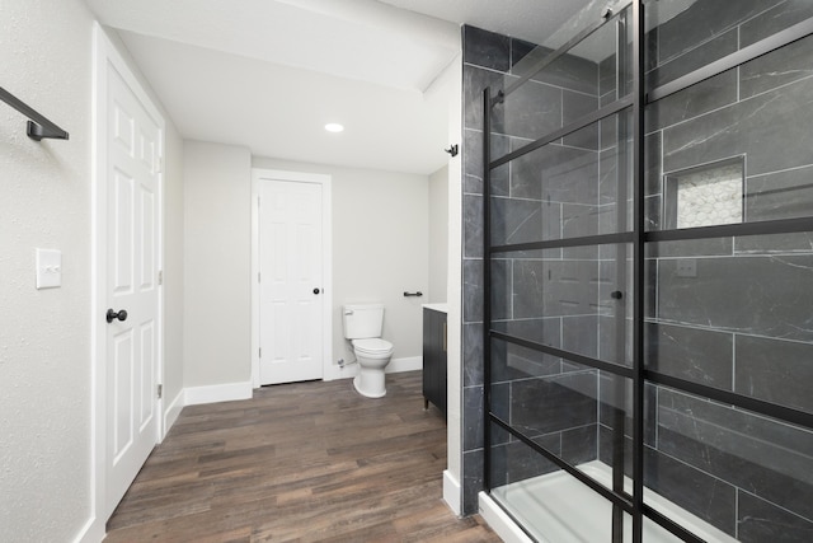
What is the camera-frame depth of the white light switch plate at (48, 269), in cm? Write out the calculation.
Edges: (47, 248), (47, 289)
Actual size across the line of sight ≈ 13.4 cm
Size in pixels = 289 − 248 = 41 px
Focal length ≈ 350 px
Distance from the camera = focal length × actual size / size in pixels = 350 × 13.4 / 41 = 114.4 cm
